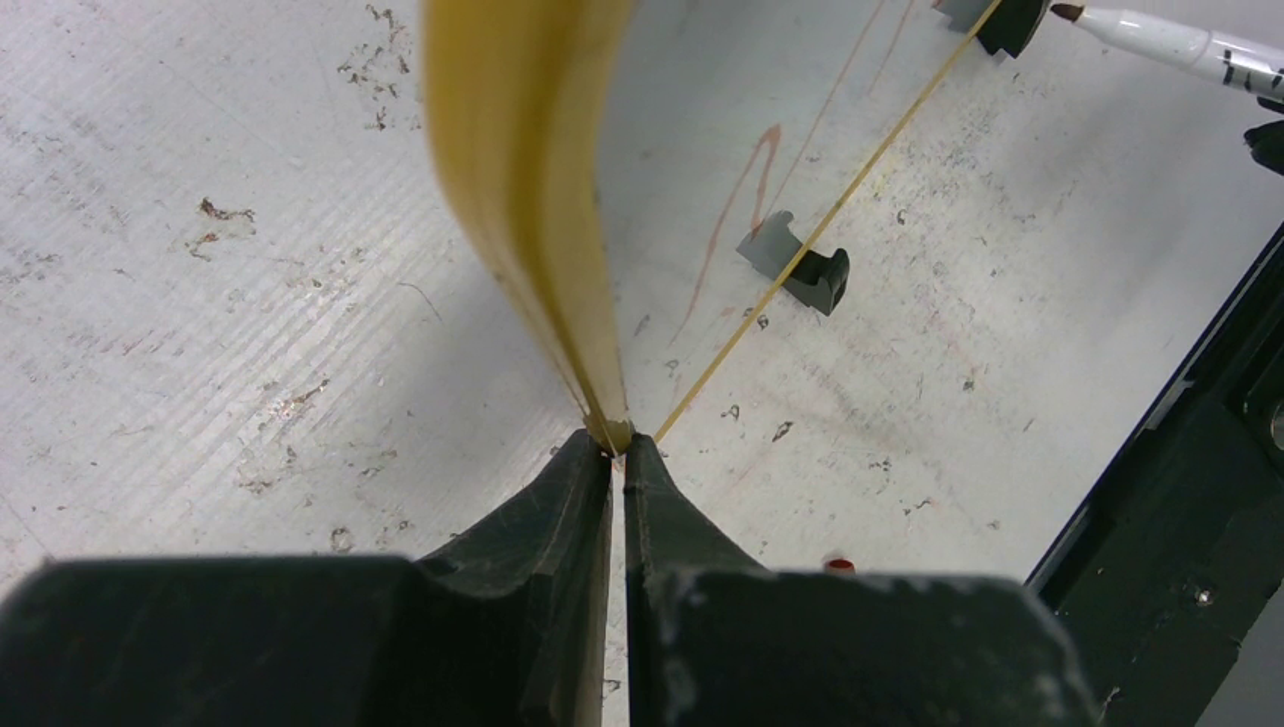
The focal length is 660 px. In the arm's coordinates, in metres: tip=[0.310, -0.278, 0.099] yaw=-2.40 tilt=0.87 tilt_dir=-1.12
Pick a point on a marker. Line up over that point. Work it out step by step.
Marker: at (1215, 56)
Spot straight below the gripper: (545, 403)
Gap right in the image ≈ 0.144 m
Gap up in the image ≈ 0.095 m
Image right, in the arm's axes = (cos(yaw), sin(yaw)) = (cos(-2.40), sin(-2.40)) = (-0.737, -0.675)
Image up, in the arm's axes = (-sin(yaw), cos(yaw)) = (0.675, -0.737)
Move = gap right × image right + gap up × image up = 0.144 × (-0.737, -0.675) + 0.095 × (0.675, -0.737) = (-0.042, -0.167) m
New position = tip + move = (0.310, -0.278) + (-0.042, -0.167) = (0.268, -0.445) m
Length of the move = √((-0.042)² + (-0.167)²) = 0.172 m
Lined up before moving (within 0.02 m)? 0.172 ≥ 0.02, so no
